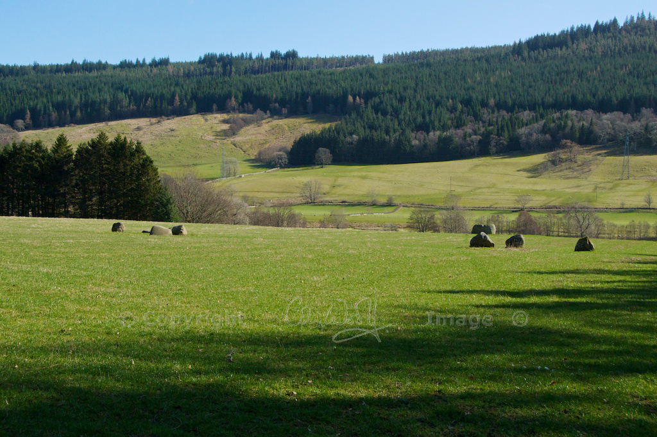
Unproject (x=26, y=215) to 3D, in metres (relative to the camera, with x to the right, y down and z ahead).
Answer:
(-47.99, -0.51, 75.56)

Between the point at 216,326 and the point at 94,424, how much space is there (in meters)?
5.36

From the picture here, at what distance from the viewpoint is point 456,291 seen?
18.8 metres

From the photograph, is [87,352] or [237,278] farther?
[237,278]

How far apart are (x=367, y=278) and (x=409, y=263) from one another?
254 inches

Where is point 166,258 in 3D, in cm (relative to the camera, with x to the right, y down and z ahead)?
(-908, 223, 2664)

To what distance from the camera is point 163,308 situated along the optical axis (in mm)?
14617

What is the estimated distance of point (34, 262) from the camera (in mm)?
22641

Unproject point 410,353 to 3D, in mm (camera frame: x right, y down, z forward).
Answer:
(1866, 3074, 10844)

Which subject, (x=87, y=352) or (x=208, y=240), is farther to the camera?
(x=208, y=240)

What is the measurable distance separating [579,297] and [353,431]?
1359cm

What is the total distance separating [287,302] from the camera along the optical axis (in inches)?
626

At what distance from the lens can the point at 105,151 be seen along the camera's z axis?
7400 centimetres

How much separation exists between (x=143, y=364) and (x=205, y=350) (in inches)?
55.8

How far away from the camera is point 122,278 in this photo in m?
19.4

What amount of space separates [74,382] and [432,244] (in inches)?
1433

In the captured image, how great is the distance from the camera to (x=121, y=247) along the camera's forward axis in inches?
1216

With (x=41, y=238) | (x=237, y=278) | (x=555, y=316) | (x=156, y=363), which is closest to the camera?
(x=156, y=363)

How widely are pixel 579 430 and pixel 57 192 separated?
82.9 metres

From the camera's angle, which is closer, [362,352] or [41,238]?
[362,352]

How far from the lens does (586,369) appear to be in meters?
9.94

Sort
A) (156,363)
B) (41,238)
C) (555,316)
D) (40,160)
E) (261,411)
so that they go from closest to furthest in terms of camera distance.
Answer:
(261,411), (156,363), (555,316), (41,238), (40,160)

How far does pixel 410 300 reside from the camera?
55.0ft
